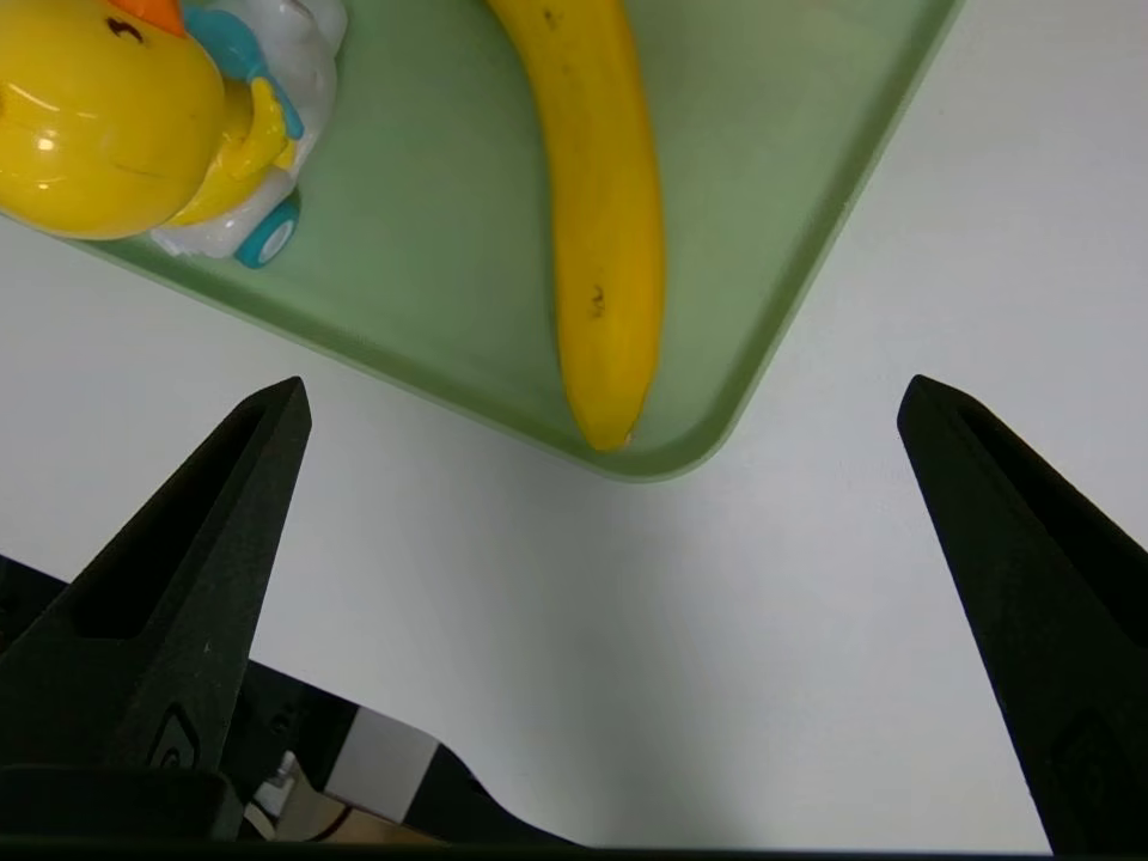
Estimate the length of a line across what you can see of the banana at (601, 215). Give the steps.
True span ≈ 3.1 cm
Opposite edges: (553, 225), (659, 204)
Span in pixels = √((659 − 553)² + (225 − 204)²) = 108 px
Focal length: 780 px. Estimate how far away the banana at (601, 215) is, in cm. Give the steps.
Depth = focal length × true span / span in pixels = 780 × 3.1 / 108 = 22.4 cm
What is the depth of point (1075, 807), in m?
0.077
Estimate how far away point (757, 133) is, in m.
0.243
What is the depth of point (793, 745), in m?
0.312
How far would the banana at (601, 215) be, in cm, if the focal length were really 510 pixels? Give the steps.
Depth = focal length × true span / span in pixels = 510 × 3.1 / 108 = 14.6 cm
